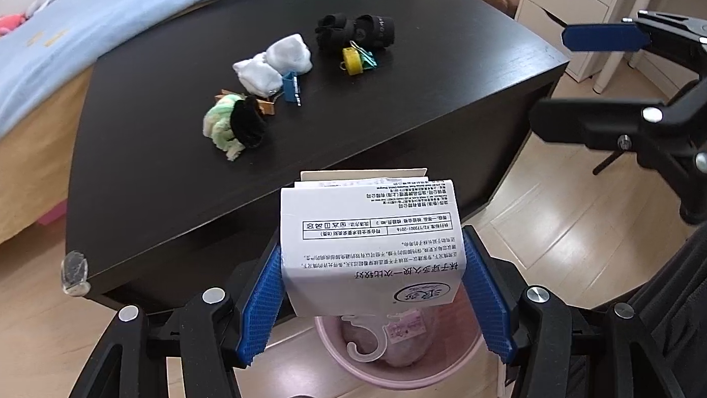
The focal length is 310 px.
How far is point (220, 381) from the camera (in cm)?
4.6
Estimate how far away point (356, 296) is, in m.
0.108
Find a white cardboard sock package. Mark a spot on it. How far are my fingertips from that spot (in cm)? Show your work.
Where the fingertips would meet: at (375, 238), depth: about 13.1 cm
White cardboard sock package: at (370, 242), depth: about 10.4 cm
Ahead = object depth - fingertip depth = 10.4 - 13.1 = -2.7 cm
Right of the fingertips: about -0.2 cm
Down from the fingertips: about -0.6 cm
Total distance = sqrt(ahead^2 + right^2 + down^2) = sqrt((-2.7)^2 + (-0.2)^2 + (-0.6)^2) = 2.8 cm
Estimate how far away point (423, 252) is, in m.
0.104
